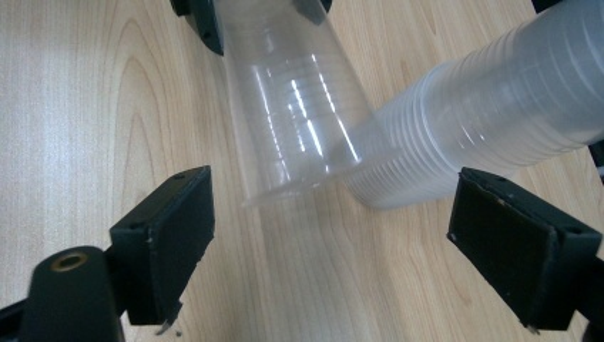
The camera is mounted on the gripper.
In the real scene, the surface at (171,207) and the surface at (358,61) are separated by 23cm, point to point.
Measured from the camera, the surface at (220,94) is 21cm away.
Out of the surface at (469,315) and the surface at (204,287), closest to the camera is the surface at (204,287).
As the crow flies, the surface at (526,147) to the surface at (204,287) is 18cm.
